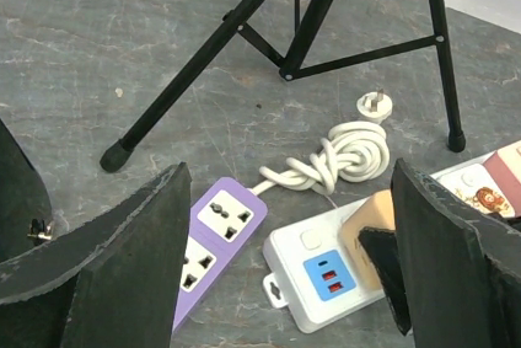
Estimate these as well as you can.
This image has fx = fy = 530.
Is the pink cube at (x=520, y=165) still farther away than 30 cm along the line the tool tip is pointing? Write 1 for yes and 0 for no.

0

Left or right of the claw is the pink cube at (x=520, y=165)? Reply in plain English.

In this image, the pink cube at (x=520, y=165) sits on the gripper's right.

